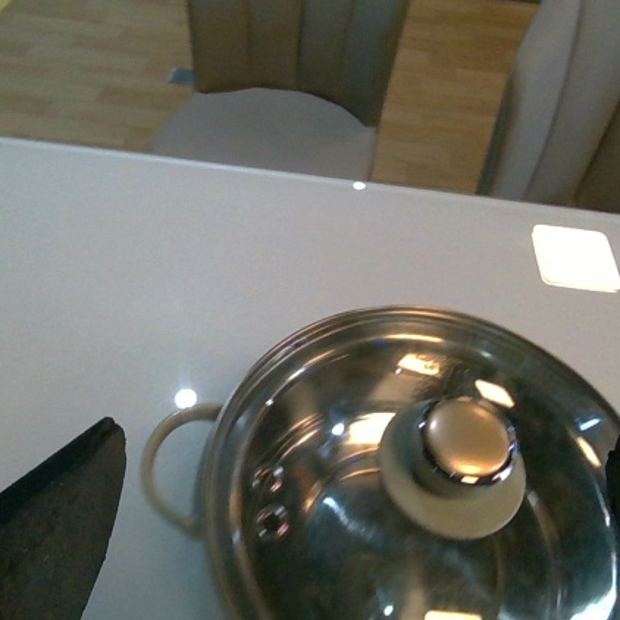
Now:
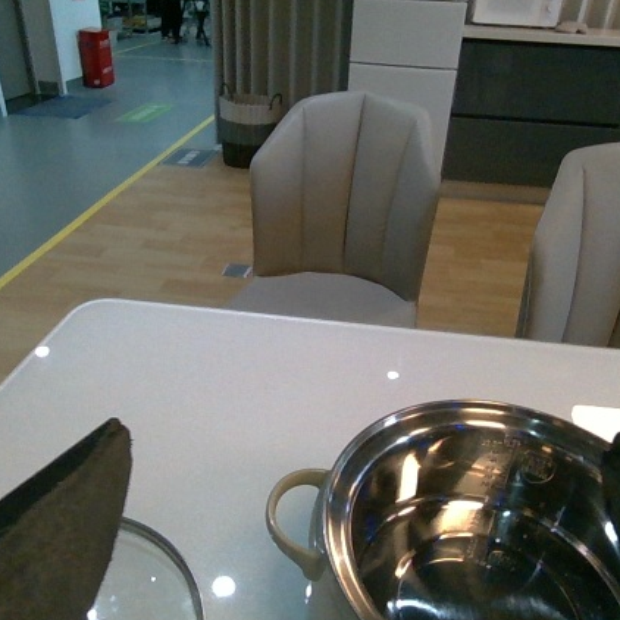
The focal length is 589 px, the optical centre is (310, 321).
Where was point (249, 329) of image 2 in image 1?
[164, 181]
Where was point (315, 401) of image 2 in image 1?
[237, 276]
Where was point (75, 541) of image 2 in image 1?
on the gripper
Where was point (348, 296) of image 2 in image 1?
[301, 118]
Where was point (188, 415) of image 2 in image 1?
[87, 294]
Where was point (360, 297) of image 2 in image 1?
[314, 120]
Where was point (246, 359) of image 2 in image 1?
[159, 220]
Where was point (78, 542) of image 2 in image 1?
on the gripper
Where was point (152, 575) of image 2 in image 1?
hidden
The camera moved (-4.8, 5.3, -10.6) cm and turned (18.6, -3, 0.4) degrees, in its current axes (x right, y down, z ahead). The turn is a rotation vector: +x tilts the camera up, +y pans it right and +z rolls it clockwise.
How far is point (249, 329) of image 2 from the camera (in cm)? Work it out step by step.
Match in image 1: (164, 181)
Lens distortion: small
Without the rotation = (164, 181) rotated by (-18.6, 3, -0.4) degrees = (199, 376)
Parallax in x = 199 - 249 = -50 px
Pixels from centre = 199 - 310 = -111 px
Depth = (focal length * move right - pixels from centre * move ahead) / parallax = (589 * (-4.8) - (-111) * (-10.6)) / (-50) = (-2827.2 - 1176.6) / (-50) = -4003.8 / (-50) = 80.1 cm
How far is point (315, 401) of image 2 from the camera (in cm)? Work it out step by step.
Match in image 1: (237, 276)
Lens distortion: small
Without the rotation = (237, 276) rotated by (-18.6, 3, -0.4) degrees = (267, 471)
Parallax in y = 471 - 401 = 70 px
Pixels from centre = 471 - 321 = 150 px
Depth = (focal length * move down - pixels from centre * move ahead) / parallax = (589 * 5.3 - 150 * (-10.6)) / 70 = (3121.7 - (-1590)) / 70 = 4711.7 / 70 = 67.3 cm
